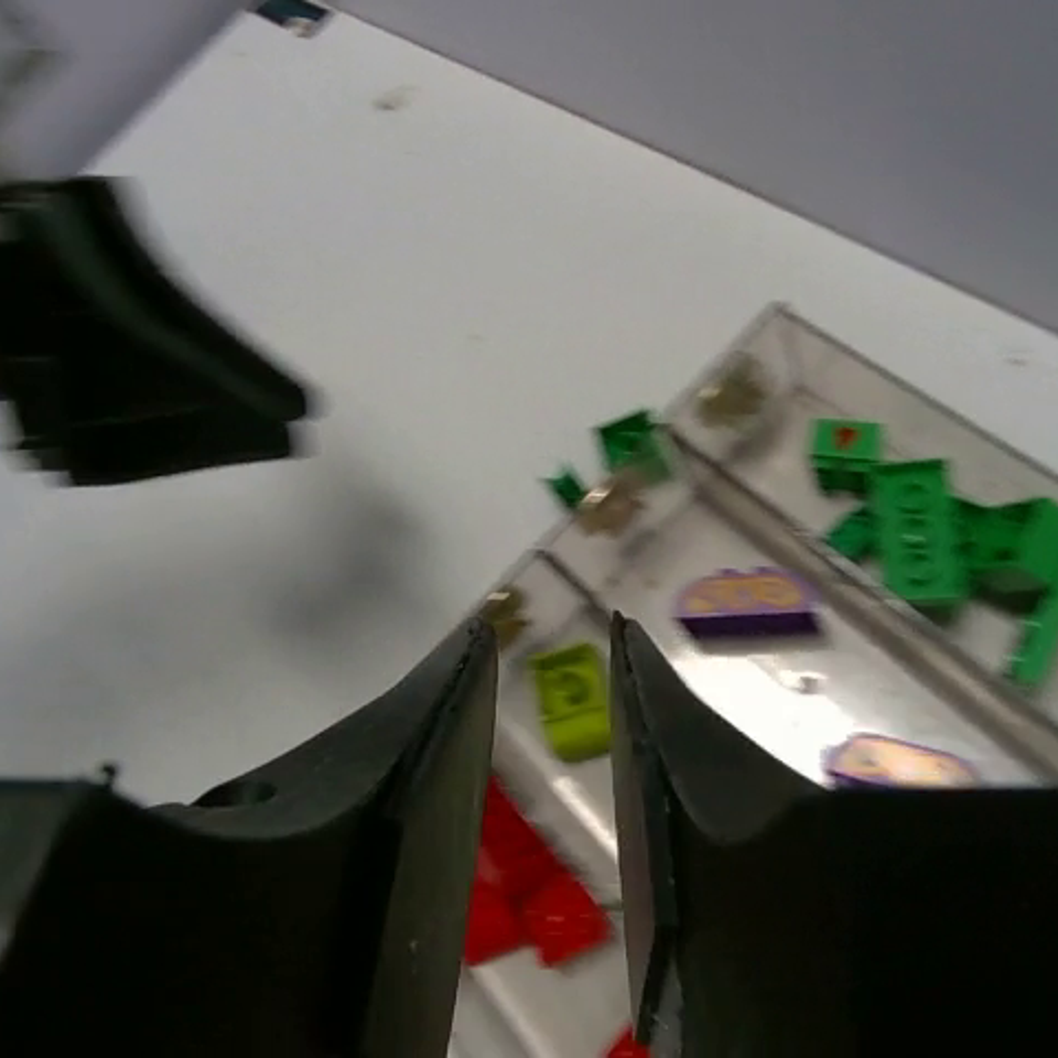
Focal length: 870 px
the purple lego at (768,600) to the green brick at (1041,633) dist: 4.2 inches.
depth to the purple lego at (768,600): 14.7 inches.
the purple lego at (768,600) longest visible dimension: 2.3 inches.
